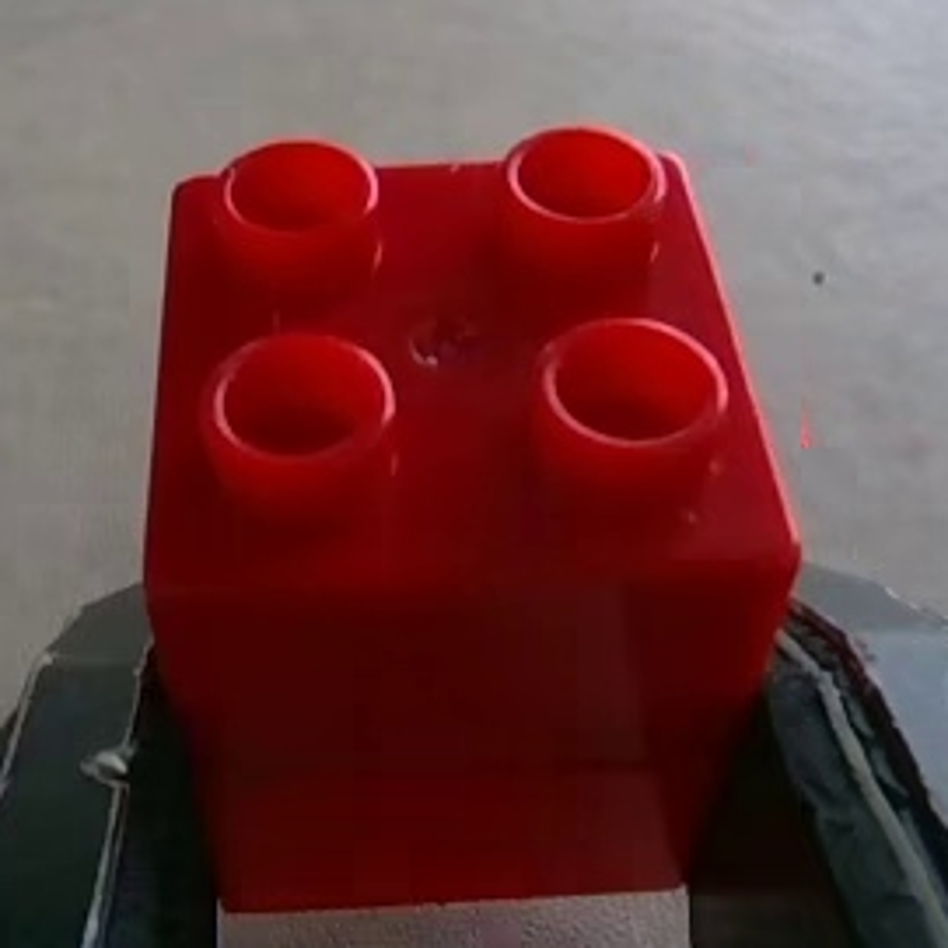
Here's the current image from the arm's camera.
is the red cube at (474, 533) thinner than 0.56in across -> no
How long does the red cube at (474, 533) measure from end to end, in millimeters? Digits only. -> 46
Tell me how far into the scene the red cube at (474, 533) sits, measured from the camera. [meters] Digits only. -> 0.069
